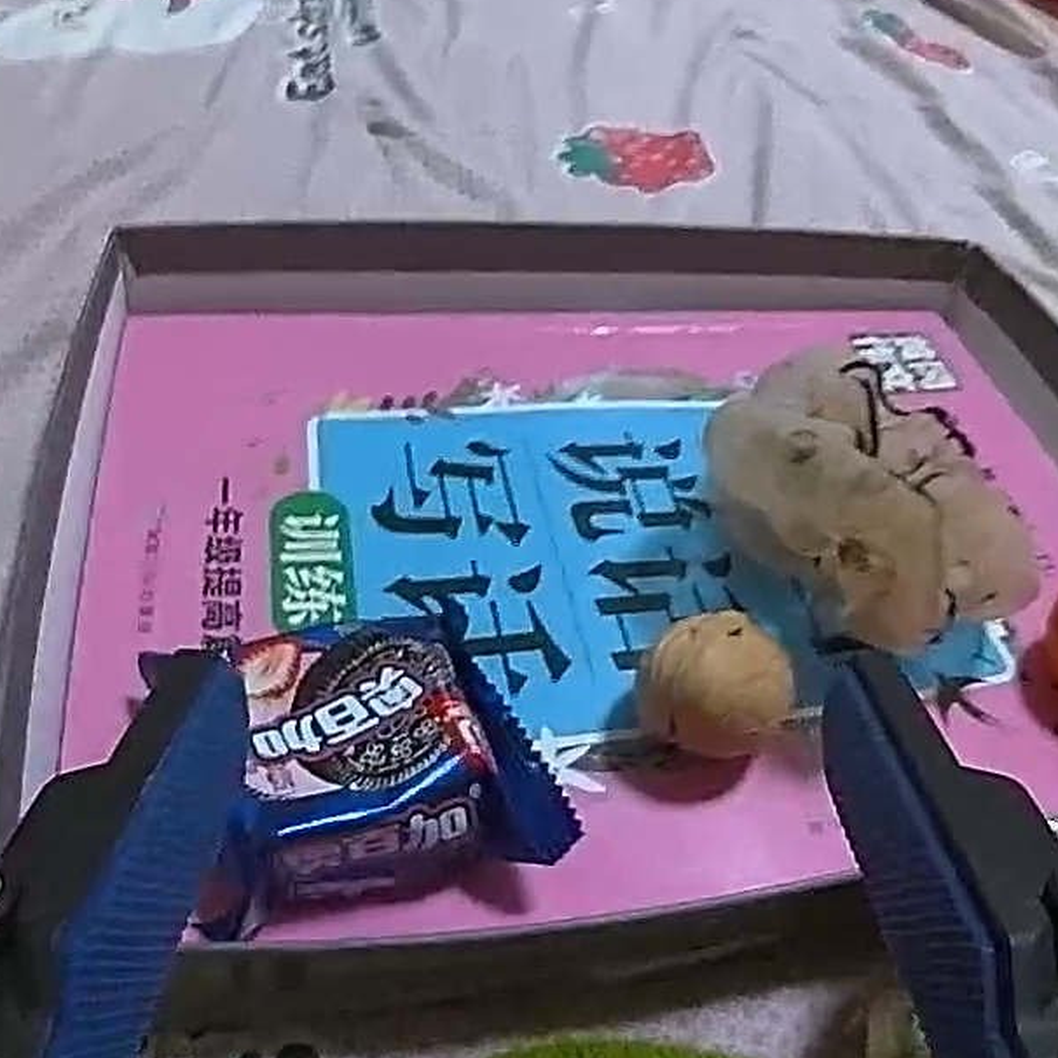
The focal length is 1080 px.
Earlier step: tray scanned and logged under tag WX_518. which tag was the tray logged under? WX_518
Tell me the distance between the camera and the object near (870, 503). (Unit: cm) Just the number. 21.7
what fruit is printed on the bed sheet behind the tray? The sheet has red strawberries with green leaves printed on it.
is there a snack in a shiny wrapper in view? Yes, there's a shiny wrapped snack near the left jaw.
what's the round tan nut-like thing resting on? It's resting on the pink and blue book cover inside the box lid.
The walnut near (716, 681) and the object near (870, 503): distance, in cm? Just the number. 4.9
How wide is the walnut near (716, 681) from the gripper's point of view, in cm? Just the number. 3.2
